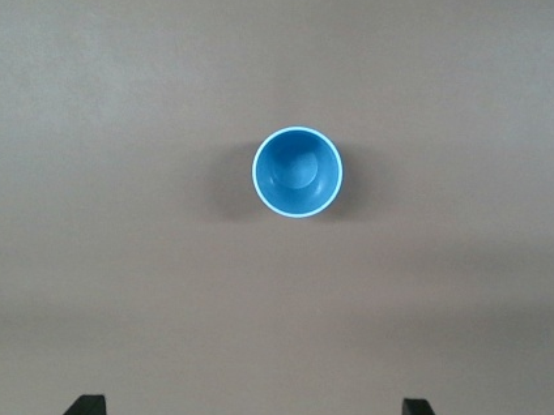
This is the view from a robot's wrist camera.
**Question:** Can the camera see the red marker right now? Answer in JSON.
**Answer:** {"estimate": false}

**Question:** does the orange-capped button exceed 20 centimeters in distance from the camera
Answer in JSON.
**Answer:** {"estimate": null}

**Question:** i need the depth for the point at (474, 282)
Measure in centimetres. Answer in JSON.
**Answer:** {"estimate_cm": 55.0}

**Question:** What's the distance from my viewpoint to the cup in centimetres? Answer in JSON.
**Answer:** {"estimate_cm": 54.2}

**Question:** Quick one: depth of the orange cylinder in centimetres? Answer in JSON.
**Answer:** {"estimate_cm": null}

